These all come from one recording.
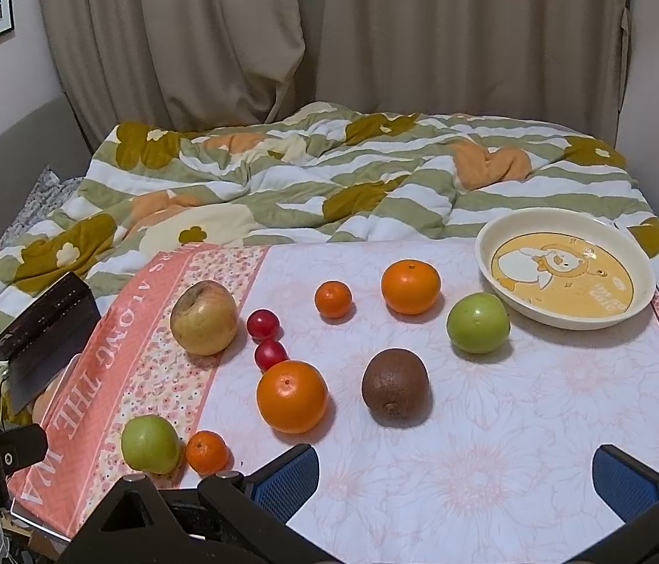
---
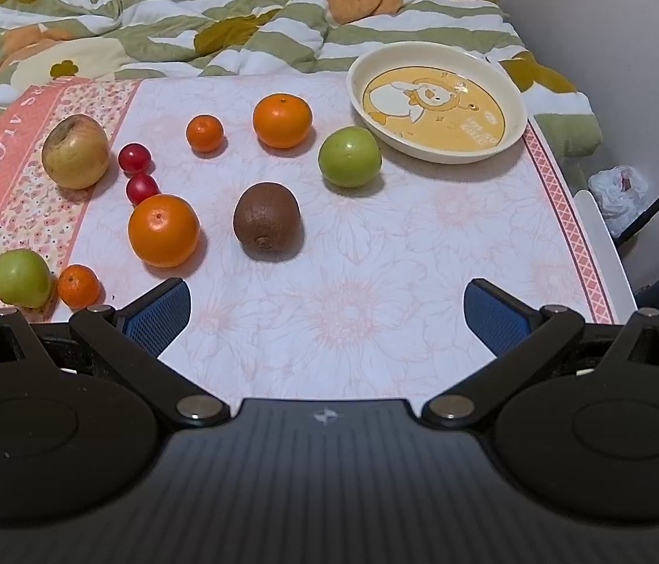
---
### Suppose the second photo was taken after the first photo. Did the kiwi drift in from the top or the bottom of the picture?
the bottom

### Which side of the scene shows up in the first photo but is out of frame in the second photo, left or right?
left

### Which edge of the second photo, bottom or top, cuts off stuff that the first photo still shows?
top

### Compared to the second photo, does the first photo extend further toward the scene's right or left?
left

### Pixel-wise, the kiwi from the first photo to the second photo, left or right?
left

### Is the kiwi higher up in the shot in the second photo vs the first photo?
yes

